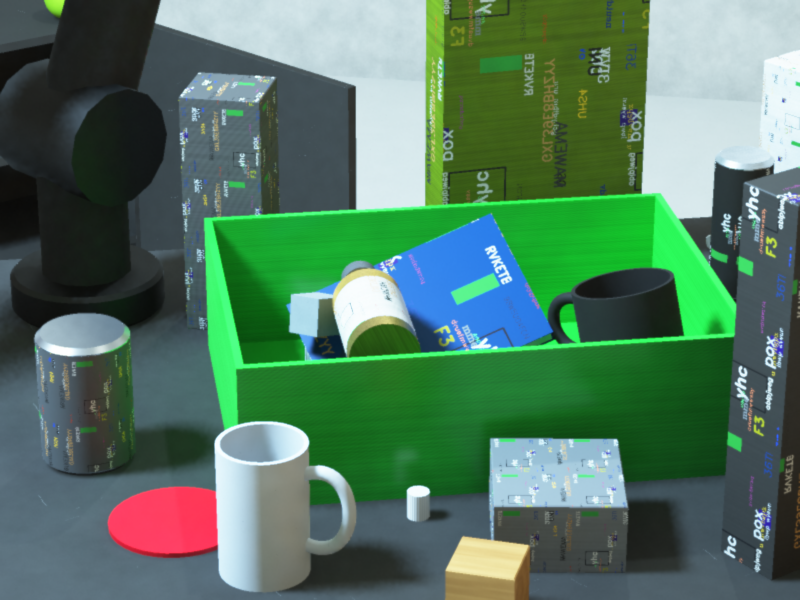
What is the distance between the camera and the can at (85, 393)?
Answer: 1.90 m
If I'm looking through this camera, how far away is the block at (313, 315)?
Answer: 1.99 m
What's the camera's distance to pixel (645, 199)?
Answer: 2.15 m
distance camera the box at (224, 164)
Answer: 2.11 m
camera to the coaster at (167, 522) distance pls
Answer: 1.86 m
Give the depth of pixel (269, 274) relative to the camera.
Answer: 2.13 m
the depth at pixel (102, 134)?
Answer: 2.11 m
